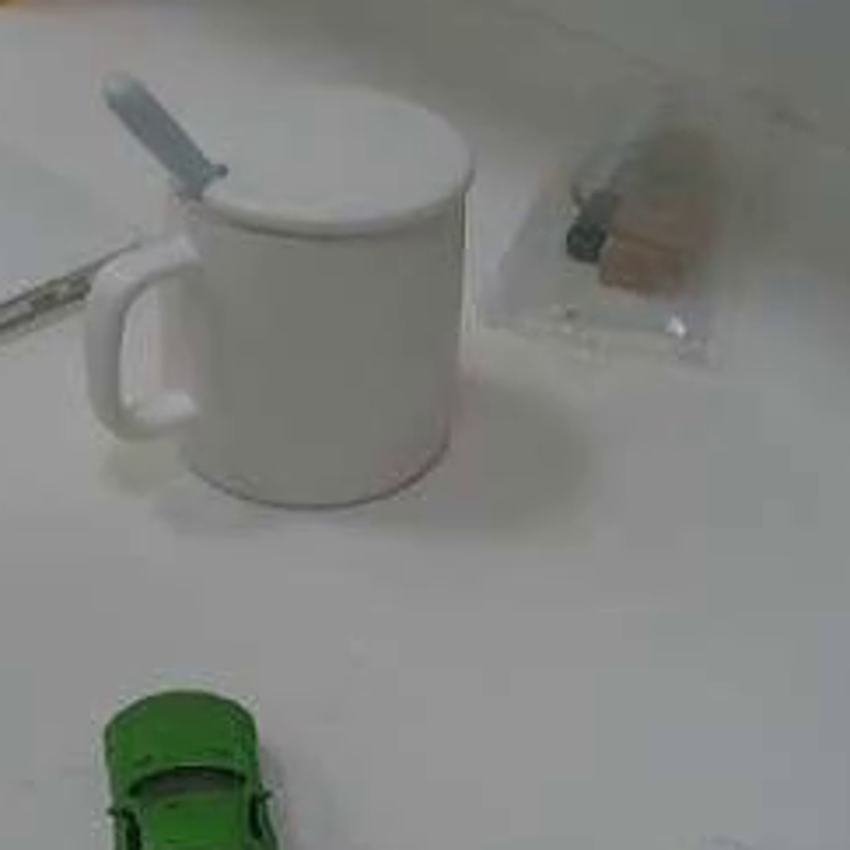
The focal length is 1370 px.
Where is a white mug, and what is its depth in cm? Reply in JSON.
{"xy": [316, 260], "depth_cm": 35.9}
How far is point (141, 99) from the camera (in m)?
0.34
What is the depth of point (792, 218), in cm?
54.4
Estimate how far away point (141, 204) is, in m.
0.55
